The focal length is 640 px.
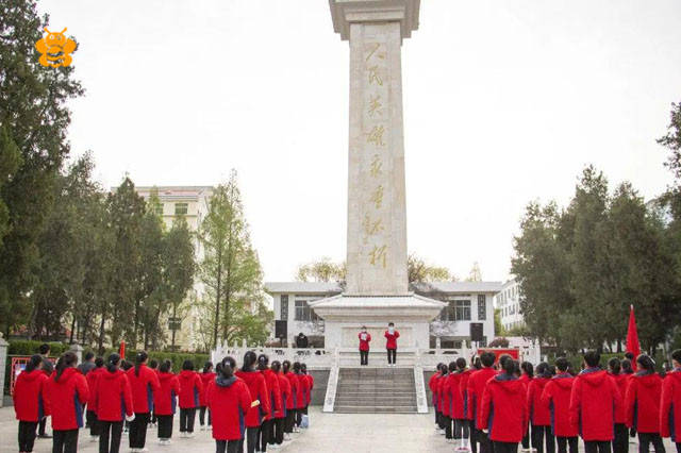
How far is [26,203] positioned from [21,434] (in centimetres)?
1037

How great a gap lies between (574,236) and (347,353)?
16.4 meters

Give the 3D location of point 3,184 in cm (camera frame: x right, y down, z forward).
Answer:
(-858, -107, 1630)

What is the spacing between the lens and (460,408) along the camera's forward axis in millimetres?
9867

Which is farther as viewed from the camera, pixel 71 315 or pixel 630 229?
pixel 71 315

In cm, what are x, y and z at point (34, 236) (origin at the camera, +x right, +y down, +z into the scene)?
(-822, 27, 1717)

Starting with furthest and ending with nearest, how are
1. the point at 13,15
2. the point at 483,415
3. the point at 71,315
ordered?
the point at 71,315
the point at 13,15
the point at 483,415

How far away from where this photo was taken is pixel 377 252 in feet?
73.3

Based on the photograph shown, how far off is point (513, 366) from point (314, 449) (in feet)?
15.1

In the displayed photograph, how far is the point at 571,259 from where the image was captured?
94.0ft

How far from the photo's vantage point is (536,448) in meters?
8.97

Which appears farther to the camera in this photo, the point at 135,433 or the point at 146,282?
the point at 146,282

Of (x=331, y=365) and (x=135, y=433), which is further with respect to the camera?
(x=331, y=365)

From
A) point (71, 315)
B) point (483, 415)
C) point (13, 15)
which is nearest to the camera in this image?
point (483, 415)

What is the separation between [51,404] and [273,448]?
143 inches

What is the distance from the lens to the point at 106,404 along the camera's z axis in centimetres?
803

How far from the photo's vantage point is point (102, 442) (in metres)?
8.19

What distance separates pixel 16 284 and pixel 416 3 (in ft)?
54.7

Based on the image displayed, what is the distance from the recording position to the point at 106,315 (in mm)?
28766

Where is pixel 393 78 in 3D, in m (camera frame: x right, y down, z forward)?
(1.93, -5.43, 23.38)

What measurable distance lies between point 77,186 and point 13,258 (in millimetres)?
11258

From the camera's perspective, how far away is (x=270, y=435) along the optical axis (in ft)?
32.6

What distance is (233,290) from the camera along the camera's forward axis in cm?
3300
